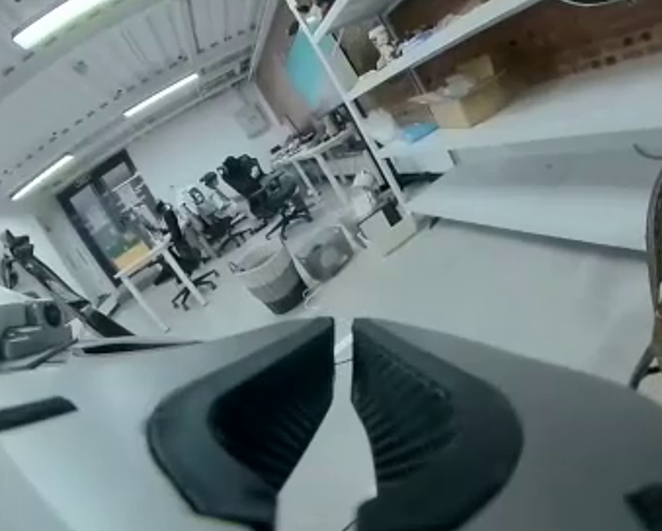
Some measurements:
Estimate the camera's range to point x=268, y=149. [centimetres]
Point x=268, y=149 appears at a camera distance of 493.4 cm.

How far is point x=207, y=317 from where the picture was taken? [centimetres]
Seen from the camera, point x=207, y=317 lies at a depth of 263.6 cm.

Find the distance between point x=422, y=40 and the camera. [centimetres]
Point x=422, y=40 is at a depth of 91.2 cm.

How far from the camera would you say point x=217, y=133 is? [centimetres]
From where the picture was taken, point x=217, y=133 is about 467.7 cm away.

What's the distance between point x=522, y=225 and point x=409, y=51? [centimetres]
The actual distance between point x=522, y=225 and point x=409, y=51 is close to 89.2 cm.

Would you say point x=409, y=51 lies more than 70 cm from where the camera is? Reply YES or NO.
YES

